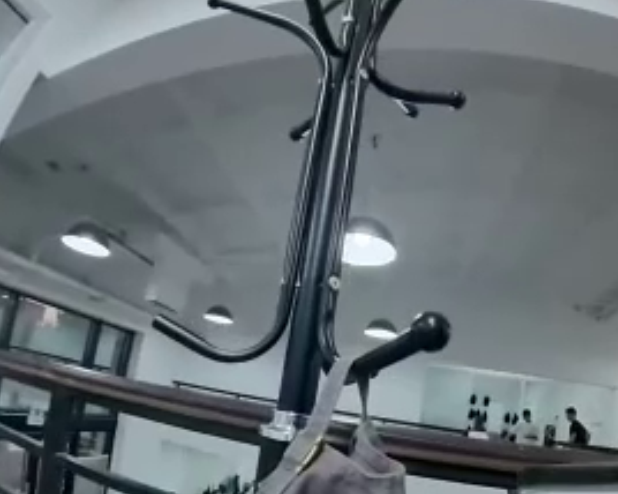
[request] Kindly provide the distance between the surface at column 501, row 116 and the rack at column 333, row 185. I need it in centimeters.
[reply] 281 cm
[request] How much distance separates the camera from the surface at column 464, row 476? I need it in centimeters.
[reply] 45 cm
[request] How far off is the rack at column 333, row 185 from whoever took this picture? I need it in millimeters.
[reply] 335 mm
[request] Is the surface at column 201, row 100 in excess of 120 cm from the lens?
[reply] Yes
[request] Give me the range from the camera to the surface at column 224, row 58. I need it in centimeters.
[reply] 130 cm
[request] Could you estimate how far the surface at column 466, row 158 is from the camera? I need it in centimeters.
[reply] 299 cm
